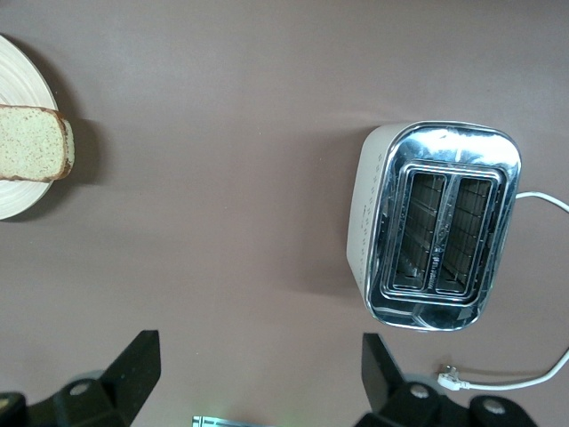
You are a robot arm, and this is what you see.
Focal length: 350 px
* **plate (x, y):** <18, 81>
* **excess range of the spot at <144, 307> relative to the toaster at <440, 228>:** 9.1 in.
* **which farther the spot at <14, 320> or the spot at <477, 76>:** The spot at <14, 320>.
